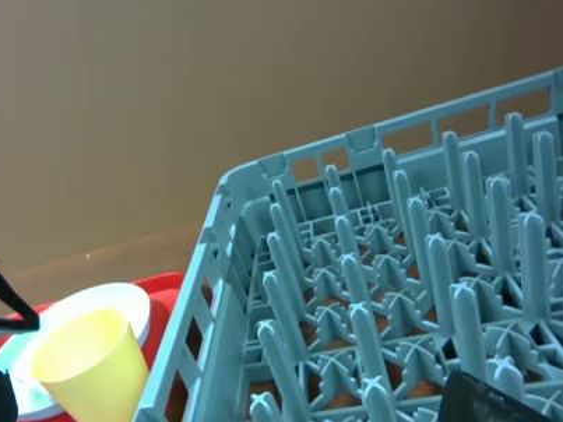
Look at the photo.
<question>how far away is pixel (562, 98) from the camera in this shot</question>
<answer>46.2 cm</answer>
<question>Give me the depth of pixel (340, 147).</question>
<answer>47.6 cm</answer>
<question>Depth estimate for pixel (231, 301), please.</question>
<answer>37.4 cm</answer>
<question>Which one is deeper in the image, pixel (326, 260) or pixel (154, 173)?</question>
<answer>Pixel (154, 173)</answer>
